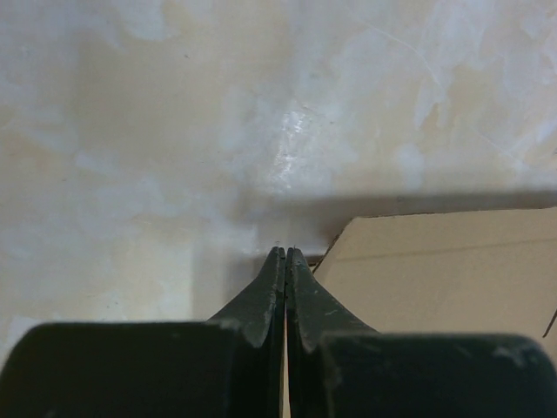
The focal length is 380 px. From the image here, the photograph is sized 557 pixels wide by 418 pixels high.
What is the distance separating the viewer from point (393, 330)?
218mm

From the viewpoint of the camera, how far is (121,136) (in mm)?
133

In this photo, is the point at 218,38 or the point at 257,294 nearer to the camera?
the point at 257,294

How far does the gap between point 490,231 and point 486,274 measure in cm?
3.4

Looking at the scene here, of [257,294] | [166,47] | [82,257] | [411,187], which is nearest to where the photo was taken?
[257,294]

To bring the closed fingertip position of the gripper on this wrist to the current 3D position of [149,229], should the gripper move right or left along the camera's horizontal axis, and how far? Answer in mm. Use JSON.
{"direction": "left", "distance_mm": 54}

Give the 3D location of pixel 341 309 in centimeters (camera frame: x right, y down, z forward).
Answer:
(1.5, 2.3, 8.6)

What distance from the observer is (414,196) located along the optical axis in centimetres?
18.4

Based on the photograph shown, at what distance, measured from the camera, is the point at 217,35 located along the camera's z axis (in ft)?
0.421

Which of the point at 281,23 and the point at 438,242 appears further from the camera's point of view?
the point at 438,242

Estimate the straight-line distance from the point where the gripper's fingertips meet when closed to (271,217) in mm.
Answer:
23

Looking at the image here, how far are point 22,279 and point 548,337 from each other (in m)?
0.336

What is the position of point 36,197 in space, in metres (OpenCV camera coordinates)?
(-0.085, -0.004, 0.132)

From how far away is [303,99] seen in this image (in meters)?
0.147

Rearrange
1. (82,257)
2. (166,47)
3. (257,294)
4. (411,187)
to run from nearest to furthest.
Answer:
(257,294)
(166,47)
(82,257)
(411,187)

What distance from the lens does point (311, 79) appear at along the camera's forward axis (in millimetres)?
144

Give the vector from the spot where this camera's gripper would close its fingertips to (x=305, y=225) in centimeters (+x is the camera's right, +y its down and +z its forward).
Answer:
(0.9, -1.2, 2.2)

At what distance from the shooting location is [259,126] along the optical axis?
146 mm

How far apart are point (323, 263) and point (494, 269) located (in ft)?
0.398

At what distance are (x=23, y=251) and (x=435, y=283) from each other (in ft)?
0.663

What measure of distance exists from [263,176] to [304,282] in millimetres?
62

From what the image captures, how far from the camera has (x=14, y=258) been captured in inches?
5.46

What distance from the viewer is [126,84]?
126mm

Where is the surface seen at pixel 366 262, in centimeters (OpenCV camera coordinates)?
(4.5, 2.7, 19.1)

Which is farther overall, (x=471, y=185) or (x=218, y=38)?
(x=471, y=185)

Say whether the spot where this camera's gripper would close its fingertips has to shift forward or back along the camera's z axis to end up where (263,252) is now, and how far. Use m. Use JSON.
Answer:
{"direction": "forward", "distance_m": 0.022}

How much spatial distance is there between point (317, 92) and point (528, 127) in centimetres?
12.0
